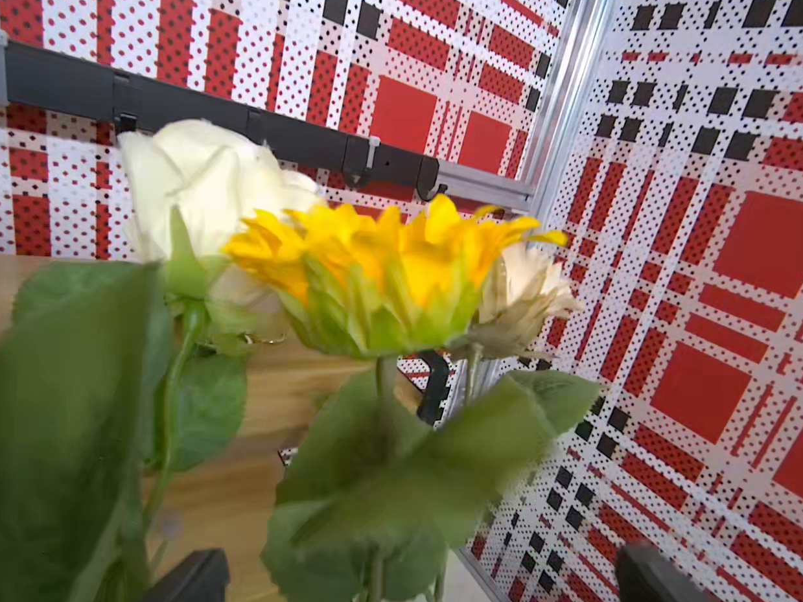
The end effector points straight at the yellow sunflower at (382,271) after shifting 1 cm left and 5 cm up.
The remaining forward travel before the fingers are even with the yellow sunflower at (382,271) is 5 cm.
